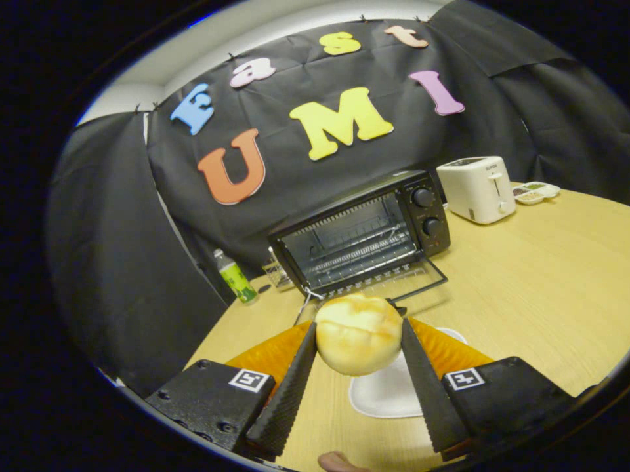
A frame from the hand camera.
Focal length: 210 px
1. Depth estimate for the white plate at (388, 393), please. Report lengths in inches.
roughly 6.1 inches
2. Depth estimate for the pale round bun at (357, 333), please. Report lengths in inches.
roughly 4.4 inches
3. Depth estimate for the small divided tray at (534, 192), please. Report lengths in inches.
roughly 13.7 inches
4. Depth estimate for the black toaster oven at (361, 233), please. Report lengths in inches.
roughly 23.5 inches
